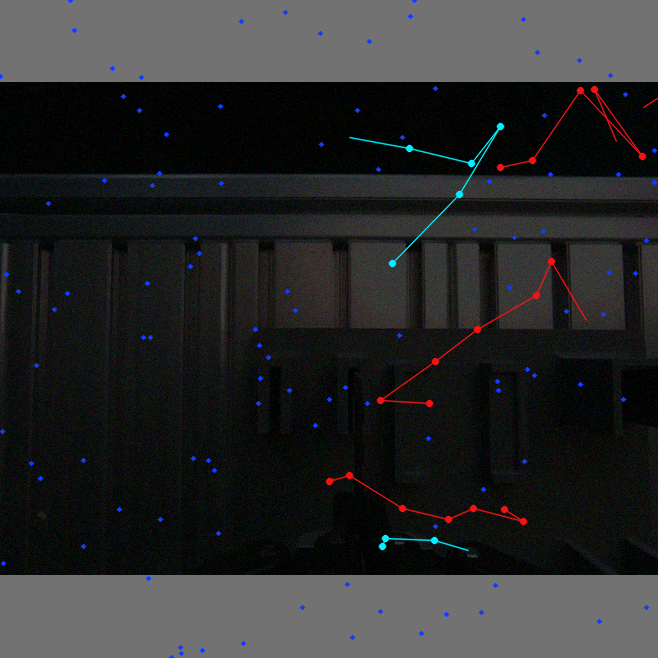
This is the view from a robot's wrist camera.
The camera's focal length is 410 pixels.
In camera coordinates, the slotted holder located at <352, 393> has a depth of 192 millimetres.
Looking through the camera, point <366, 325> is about 215 millimetres away.
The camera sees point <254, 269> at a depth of 217 millimetres.
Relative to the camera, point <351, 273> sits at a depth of 217 millimetres.
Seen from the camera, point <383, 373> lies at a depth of 207 millimetres.
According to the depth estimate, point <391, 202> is 218 millimetres from the camera.
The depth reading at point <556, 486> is 206 millimetres.
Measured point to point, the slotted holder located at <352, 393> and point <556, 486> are 118 millimetres apart.
